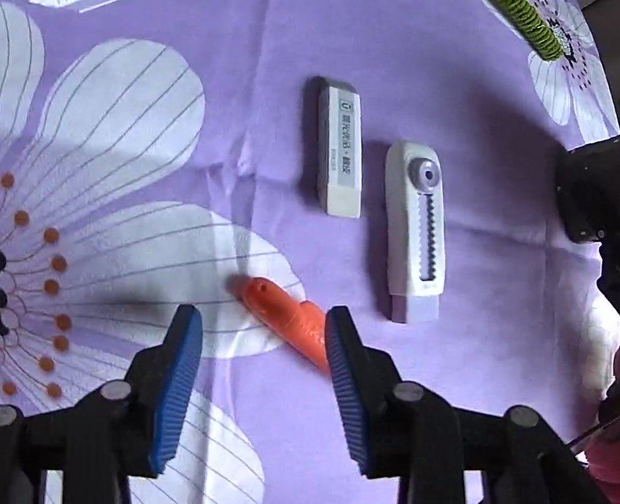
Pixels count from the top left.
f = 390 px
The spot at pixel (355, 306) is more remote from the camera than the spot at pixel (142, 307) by 34mm.
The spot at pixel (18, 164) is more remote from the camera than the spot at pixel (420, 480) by 52mm.
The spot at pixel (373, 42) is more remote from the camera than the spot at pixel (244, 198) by 37mm.
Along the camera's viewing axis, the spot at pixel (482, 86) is 216mm out.
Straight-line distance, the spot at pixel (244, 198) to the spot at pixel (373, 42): 113mm.
